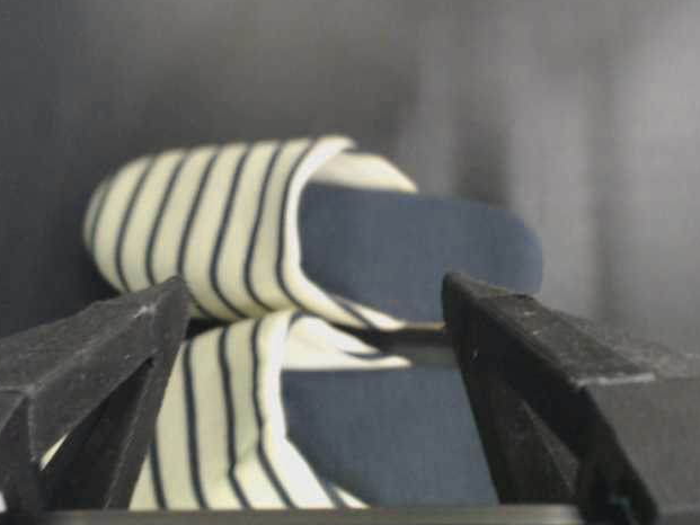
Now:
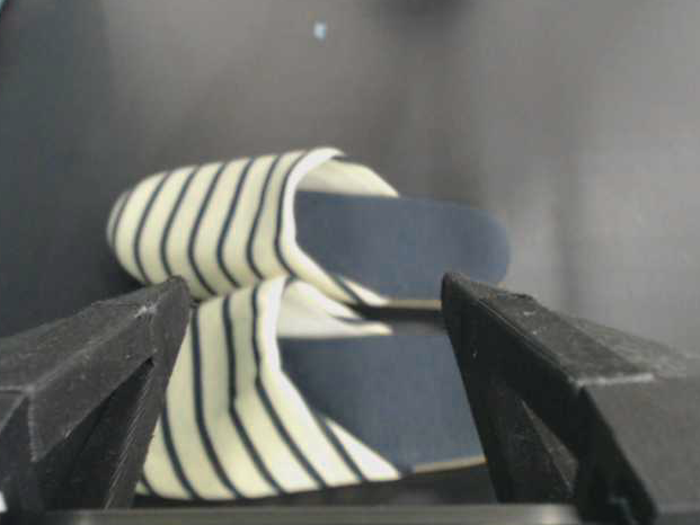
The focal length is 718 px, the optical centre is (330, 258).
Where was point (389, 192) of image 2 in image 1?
[406, 185]
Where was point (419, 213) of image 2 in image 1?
[440, 215]
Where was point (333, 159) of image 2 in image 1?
[342, 152]
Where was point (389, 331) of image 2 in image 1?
[405, 364]
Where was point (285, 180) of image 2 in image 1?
[288, 181]
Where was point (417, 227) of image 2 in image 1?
[438, 232]
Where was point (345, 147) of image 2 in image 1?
[354, 126]
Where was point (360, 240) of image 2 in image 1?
[373, 249]
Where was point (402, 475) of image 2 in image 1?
out of view
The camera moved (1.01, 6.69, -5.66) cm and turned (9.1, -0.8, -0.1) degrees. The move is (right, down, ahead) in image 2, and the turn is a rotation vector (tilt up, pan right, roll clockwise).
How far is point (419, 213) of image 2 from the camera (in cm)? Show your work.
Same point in image 1: (440, 215)
Lens distortion: small
Without the rotation = (440, 215) rotated by (-9.1, 0.8, 0.1) degrees = (451, 330)
Disparity in y = 330 − 213 = 117 px
Pixels from centre = 330 − 258 = 72 px
Depth = (focal length × move down − pixels from centre × move ahead) / disparity = (718 × 6.69 − 72 × (-5.66)) / 117 = (4803.42 − (-407.52)) / 117 = 5210.94 / 117 = 44.5 cm
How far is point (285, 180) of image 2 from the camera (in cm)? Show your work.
Same point in image 1: (288, 181)
Lens distortion: small
Without the rotation = (288, 181) rotated by (-9.1, 0.8, 0.1) degrees = (298, 295)
Disparity in y = 295 − 180 = 115 px
Pixels from centre = 295 − 258 = 37 px
Depth = (focal length × move down − pixels from centre × move ahead) / disparity = (718 × 6.69 − 37 × (-5.66)) / 115 = (4803.42 − (-209.42)) / 115 = 5012.84 / 115 = 43.6 cm
